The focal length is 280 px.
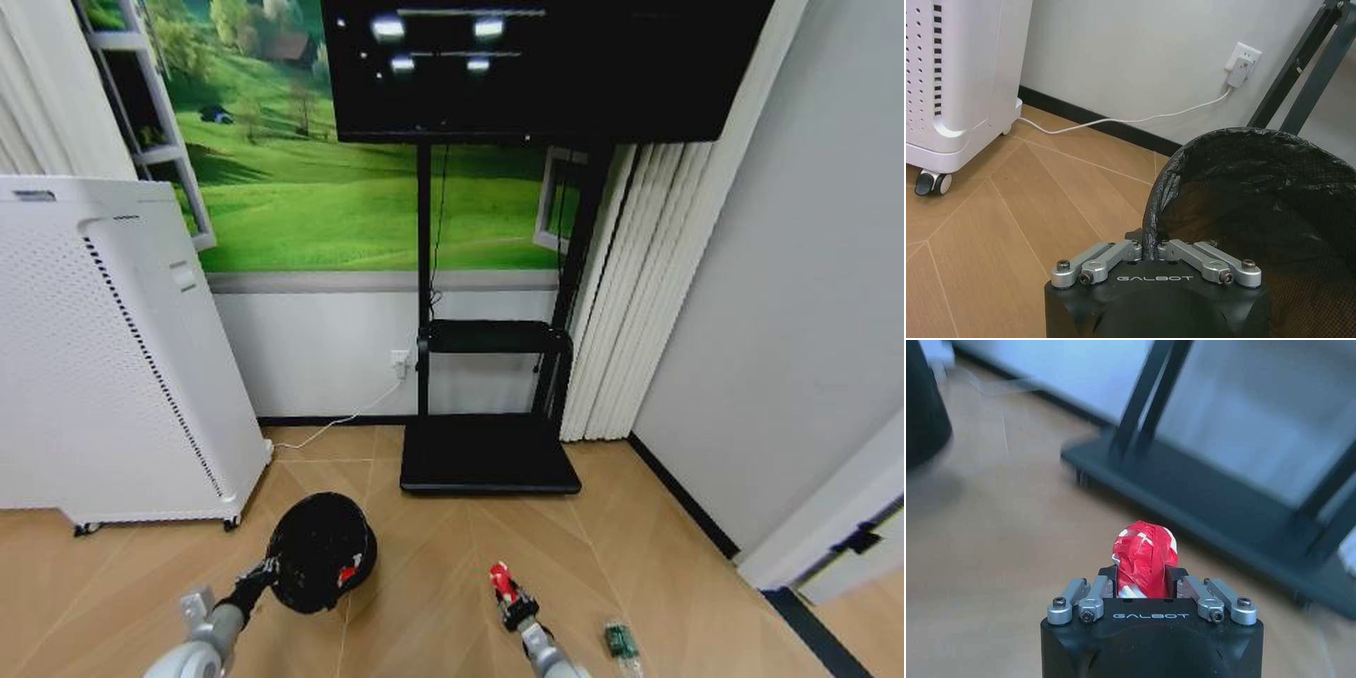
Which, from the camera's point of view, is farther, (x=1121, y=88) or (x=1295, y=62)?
(x=1121, y=88)

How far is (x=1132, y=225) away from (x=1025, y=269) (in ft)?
0.867

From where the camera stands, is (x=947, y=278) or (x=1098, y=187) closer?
(x=947, y=278)

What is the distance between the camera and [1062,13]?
2.692 feet

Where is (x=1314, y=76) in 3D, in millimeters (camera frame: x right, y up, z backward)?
(416, 220, -625)

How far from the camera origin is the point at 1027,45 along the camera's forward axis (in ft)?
2.864

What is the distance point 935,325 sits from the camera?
35.4 cm

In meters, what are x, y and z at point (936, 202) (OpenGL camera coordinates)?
(-0.361, -0.054, -0.505)

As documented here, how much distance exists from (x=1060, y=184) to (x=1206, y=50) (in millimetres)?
595

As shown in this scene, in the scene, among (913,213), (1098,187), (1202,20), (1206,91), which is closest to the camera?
(913,213)

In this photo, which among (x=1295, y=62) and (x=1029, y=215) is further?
(x=1295, y=62)

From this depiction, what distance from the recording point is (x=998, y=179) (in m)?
0.613

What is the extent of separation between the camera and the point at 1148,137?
0.996 m

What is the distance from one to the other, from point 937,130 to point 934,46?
0.427ft

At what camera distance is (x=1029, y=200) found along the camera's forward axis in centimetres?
59.7

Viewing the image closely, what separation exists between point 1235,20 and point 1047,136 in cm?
65.3

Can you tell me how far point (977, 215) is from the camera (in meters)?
0.514

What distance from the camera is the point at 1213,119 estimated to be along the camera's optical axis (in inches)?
37.60

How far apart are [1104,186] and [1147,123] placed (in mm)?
343

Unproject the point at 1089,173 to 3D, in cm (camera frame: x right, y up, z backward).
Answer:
(-11.6, -0.2, -76.3)

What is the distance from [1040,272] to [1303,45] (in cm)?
81.7

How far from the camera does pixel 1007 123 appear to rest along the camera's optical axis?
2.255 ft

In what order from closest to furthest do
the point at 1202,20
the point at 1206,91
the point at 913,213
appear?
the point at 913,213
the point at 1202,20
the point at 1206,91
